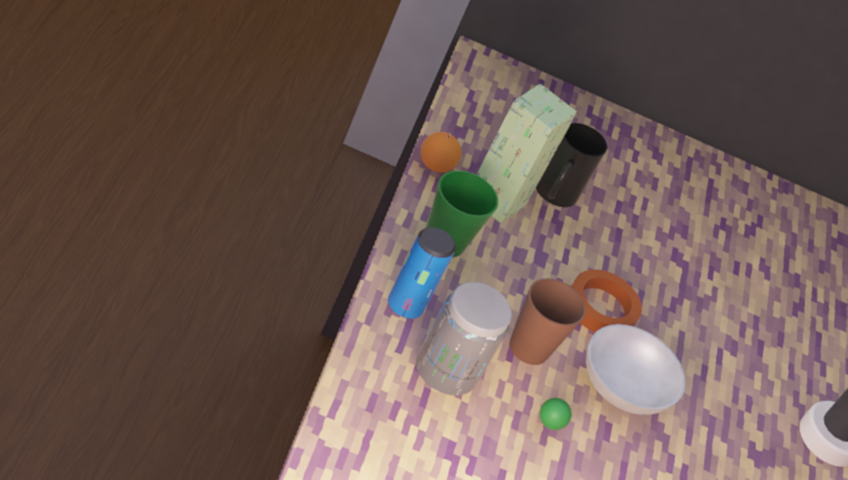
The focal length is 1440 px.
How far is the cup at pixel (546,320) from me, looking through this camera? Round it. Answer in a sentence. The depth is 1.9 meters.
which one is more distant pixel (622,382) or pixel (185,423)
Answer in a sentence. Pixel (185,423) is the farther one.
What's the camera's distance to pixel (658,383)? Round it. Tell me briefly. 2.0 meters.
